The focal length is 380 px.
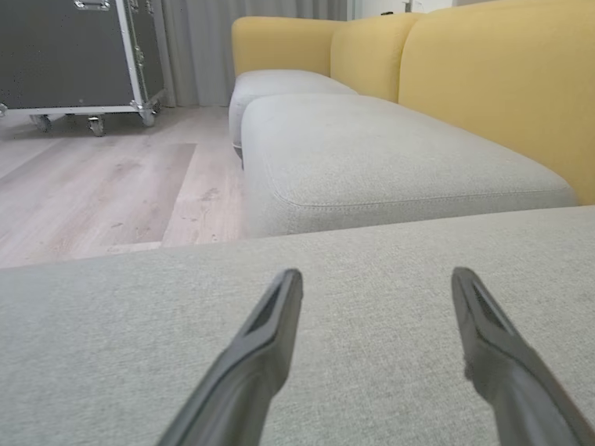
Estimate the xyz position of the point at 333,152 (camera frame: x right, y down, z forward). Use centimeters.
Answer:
(6.4, -12.0, 66.9)

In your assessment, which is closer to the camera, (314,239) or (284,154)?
(314,239)

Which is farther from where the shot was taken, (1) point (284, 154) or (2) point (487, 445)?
(1) point (284, 154)

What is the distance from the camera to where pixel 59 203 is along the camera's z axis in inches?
57.33

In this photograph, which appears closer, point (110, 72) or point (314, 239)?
point (314, 239)

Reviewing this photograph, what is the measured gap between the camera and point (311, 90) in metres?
1.68

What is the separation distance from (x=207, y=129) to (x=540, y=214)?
2380mm

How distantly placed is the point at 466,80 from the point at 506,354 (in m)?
1.14

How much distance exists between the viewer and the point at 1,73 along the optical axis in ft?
7.23

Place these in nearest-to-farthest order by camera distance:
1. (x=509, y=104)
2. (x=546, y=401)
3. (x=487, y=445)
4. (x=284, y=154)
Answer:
(x=546, y=401) < (x=487, y=445) < (x=284, y=154) < (x=509, y=104)

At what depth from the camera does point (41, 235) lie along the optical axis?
4.087 ft

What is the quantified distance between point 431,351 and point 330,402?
0.06m

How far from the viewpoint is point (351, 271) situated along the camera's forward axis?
0.917 feet

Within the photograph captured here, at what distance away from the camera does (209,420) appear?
65mm

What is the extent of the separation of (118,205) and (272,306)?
4.810 feet

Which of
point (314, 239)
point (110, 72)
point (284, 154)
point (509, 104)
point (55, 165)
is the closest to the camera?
point (314, 239)

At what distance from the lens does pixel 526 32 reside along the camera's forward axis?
788 mm

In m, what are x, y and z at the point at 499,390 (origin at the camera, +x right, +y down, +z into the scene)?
(0.038, 0.032, 0.065)

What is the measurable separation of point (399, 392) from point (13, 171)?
205.3cm

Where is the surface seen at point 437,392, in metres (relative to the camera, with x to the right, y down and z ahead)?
(0.066, 0.081, 0.169)

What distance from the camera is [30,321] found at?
0.26m

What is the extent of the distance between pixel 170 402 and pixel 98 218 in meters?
1.28

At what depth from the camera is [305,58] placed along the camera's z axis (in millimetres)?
2560
